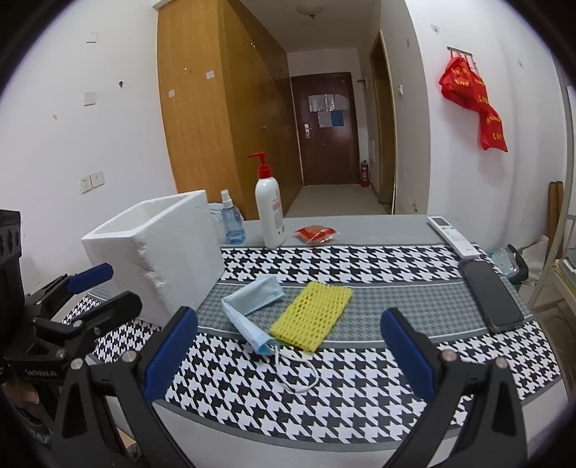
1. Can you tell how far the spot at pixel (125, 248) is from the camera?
219 mm
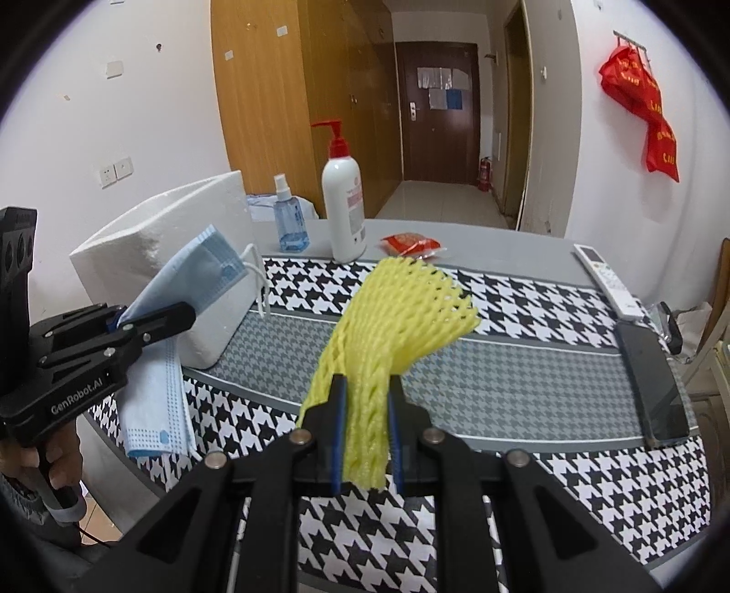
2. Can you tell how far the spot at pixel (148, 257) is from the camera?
171 mm
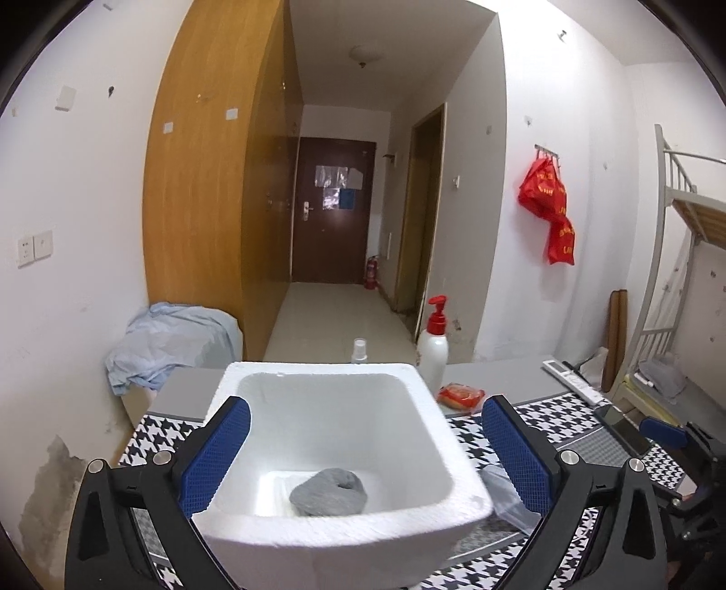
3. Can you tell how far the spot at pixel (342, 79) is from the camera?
2229 mm
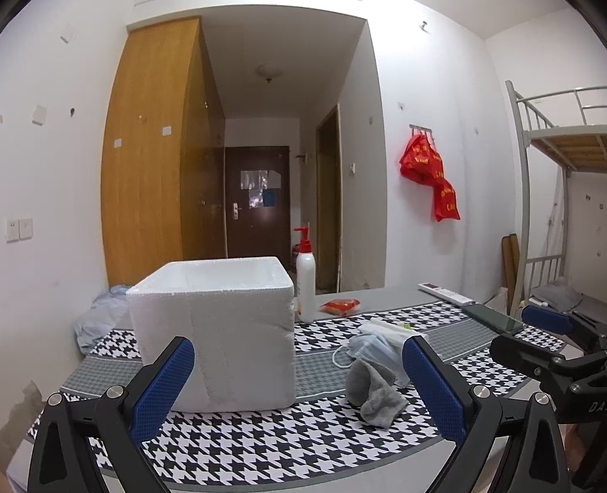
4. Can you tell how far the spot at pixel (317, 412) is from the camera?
258 mm
